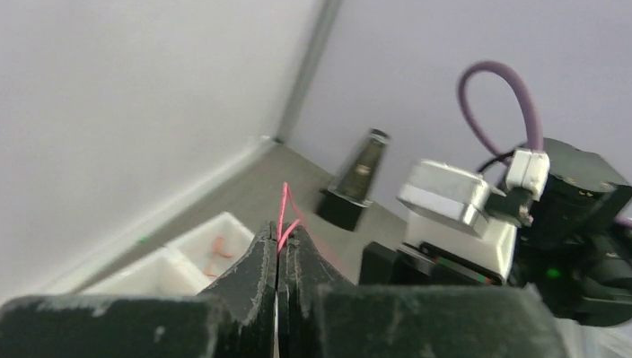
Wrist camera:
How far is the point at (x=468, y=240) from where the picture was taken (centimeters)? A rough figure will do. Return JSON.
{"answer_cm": 23}
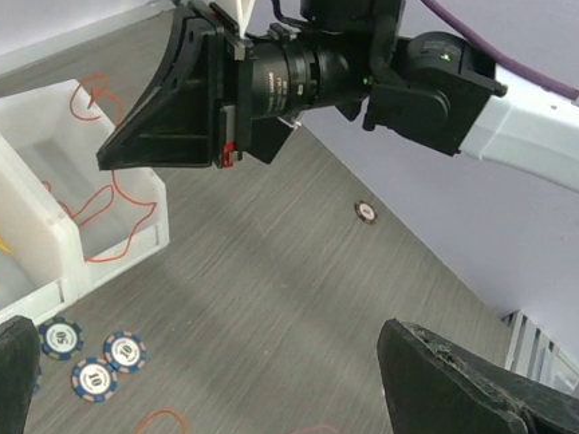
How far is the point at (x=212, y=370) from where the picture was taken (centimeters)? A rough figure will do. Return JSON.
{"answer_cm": 56}
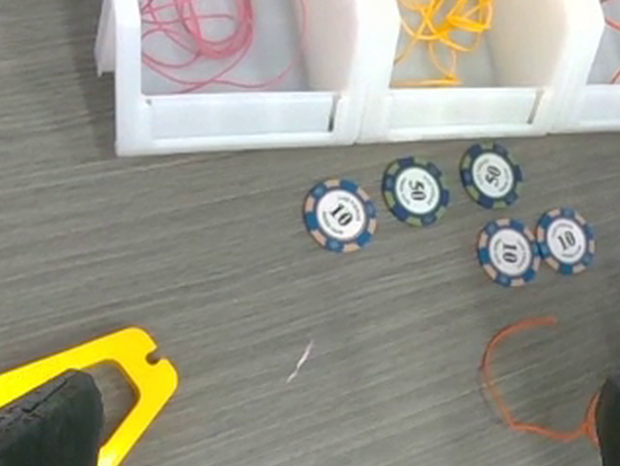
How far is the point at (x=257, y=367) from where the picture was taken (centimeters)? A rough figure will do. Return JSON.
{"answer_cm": 42}
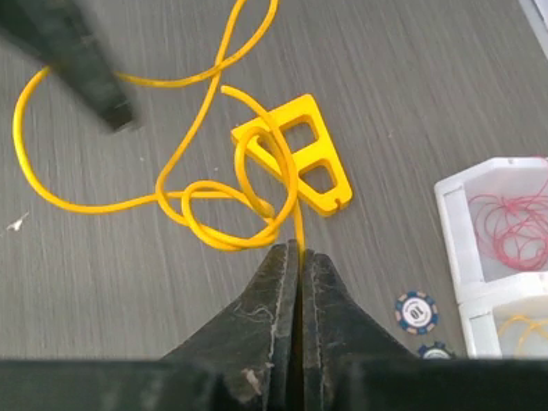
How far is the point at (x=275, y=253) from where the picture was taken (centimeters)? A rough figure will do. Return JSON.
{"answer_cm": 14}
